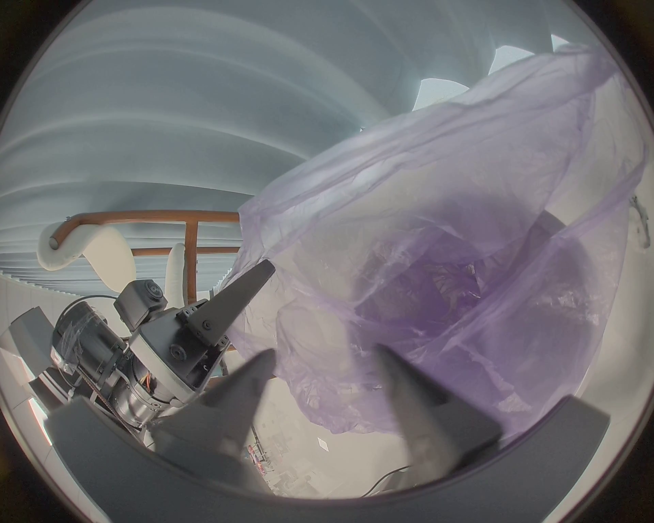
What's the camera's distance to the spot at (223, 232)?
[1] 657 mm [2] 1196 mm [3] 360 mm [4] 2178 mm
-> 1
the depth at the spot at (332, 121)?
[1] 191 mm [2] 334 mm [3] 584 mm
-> 2
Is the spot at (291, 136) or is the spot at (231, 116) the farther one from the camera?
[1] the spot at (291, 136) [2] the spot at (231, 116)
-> 1
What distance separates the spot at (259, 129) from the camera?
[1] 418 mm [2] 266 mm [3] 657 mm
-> 2
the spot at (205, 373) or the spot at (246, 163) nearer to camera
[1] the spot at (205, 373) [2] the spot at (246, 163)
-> 1
